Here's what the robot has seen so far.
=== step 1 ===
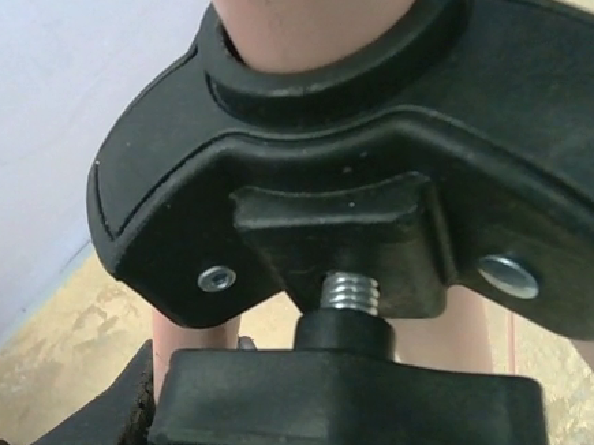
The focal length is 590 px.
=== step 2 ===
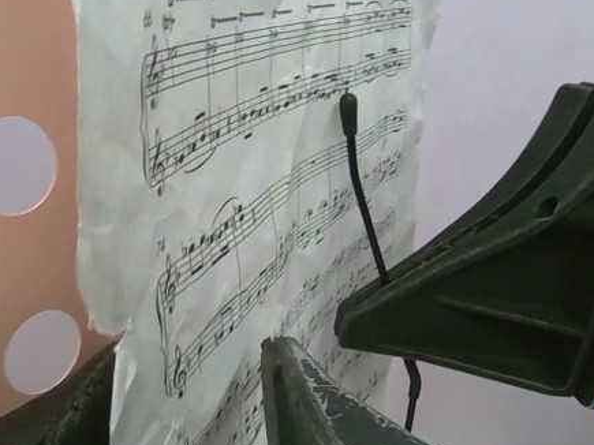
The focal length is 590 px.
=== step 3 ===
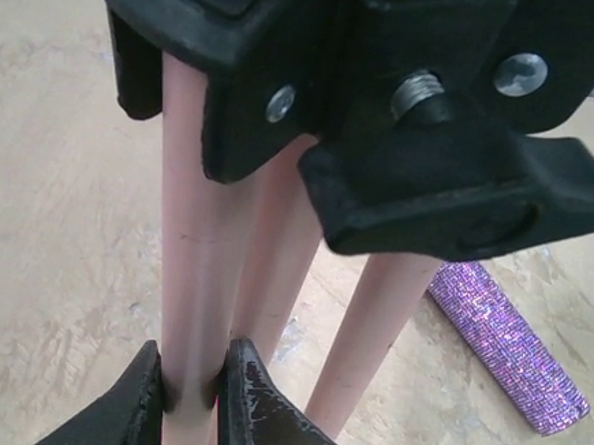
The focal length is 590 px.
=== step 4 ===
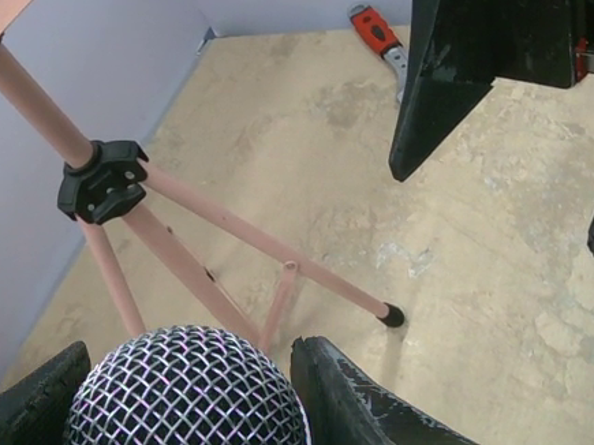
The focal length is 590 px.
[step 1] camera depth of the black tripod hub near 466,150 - 7.7 cm
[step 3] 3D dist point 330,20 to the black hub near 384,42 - 0.8 cm
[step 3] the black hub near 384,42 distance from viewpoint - 8.3 cm
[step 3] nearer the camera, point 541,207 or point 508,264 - Point 541,207
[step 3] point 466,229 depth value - 8.2 cm
